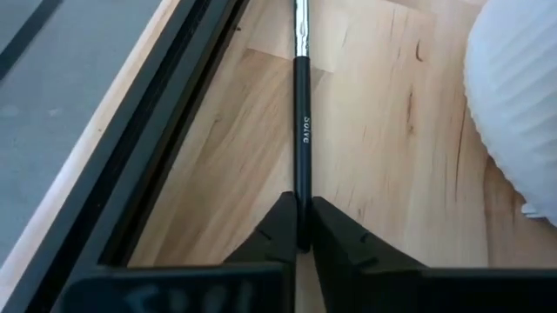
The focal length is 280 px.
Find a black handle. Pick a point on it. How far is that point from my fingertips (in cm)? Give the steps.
Where the fingertips would meet: pixel (307, 208), depth ~ 11.0 cm
Black handle: pixel (302, 81), depth ~ 10.4 cm
Forward = object depth - fingertip depth = 10.4 - 11.0 = -0.6 cm
Right of the fingertips ~ -0.2 cm
Down from the fingertips ~ -4.8 cm
Straight-line distance = sqrt(forward**2 + right**2 + down**2) = sqrt((-0.6)**2 + (-0.2)**2 + (-4.8)**2) = 4.8 cm
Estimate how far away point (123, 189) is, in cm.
8.5
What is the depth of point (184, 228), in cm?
9.3
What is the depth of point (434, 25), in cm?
11.8
